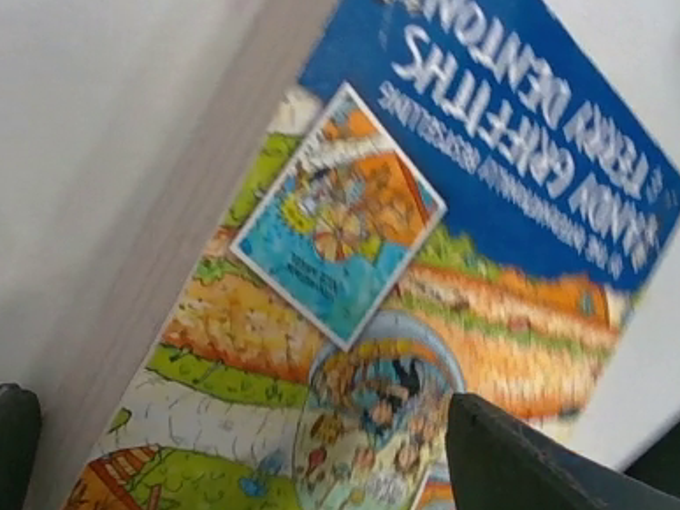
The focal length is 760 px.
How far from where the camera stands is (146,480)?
0.441 ft

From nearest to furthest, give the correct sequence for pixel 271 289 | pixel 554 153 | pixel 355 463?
pixel 271 289, pixel 355 463, pixel 554 153

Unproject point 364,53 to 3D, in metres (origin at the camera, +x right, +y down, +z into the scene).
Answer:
(0.004, -0.037, 0.147)

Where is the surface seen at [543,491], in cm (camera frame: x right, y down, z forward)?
(2.6, 3.0, 9.7)

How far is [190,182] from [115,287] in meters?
0.03

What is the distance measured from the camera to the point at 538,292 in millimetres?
195

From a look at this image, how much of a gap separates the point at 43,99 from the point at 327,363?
74 millimetres

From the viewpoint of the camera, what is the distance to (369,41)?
0.15m

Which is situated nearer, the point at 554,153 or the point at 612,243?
the point at 554,153

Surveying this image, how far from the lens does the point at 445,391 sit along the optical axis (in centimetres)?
17.9

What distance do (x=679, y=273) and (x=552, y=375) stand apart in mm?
89

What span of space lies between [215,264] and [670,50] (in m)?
0.17

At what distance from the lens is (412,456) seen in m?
0.17

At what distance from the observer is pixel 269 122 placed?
5.49 inches

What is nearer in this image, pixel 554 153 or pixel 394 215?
pixel 394 215

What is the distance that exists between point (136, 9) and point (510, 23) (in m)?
0.08

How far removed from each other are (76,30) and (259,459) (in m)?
0.09

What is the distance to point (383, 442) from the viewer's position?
169 mm

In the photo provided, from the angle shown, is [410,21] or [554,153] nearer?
[410,21]

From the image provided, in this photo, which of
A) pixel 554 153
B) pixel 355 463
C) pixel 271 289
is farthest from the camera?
pixel 554 153

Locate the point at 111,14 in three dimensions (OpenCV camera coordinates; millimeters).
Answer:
(-43, -45, 142)

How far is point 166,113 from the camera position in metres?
0.15

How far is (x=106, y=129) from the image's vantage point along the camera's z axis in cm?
14.5
